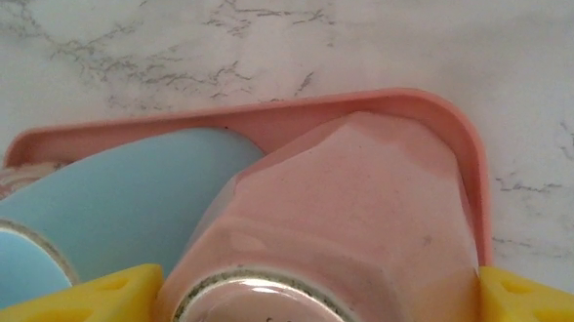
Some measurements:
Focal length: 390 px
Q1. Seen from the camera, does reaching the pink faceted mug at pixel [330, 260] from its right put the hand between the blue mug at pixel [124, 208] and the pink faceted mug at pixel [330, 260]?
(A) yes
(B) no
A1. B

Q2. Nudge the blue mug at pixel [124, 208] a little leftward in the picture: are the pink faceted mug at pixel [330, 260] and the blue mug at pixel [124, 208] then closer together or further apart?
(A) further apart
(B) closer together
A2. A

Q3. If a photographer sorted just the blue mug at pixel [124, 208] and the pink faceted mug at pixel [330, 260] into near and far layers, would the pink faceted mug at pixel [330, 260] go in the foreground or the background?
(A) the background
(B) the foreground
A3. B

